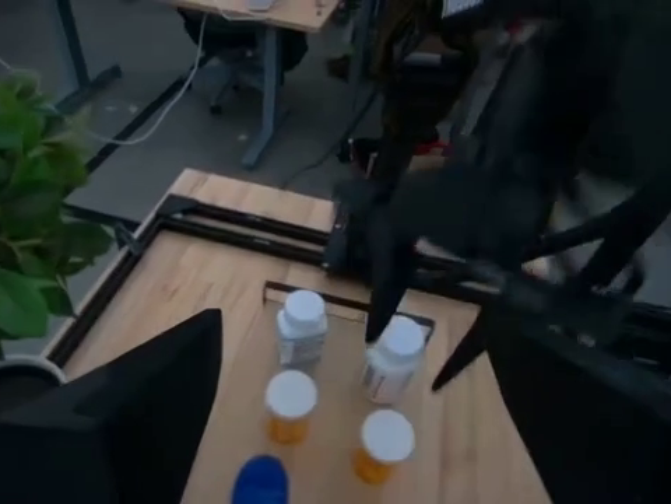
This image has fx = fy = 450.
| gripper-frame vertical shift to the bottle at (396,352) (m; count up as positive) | -0.17 |
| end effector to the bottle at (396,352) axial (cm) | 26 |
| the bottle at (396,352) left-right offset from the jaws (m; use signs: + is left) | -0.06 |
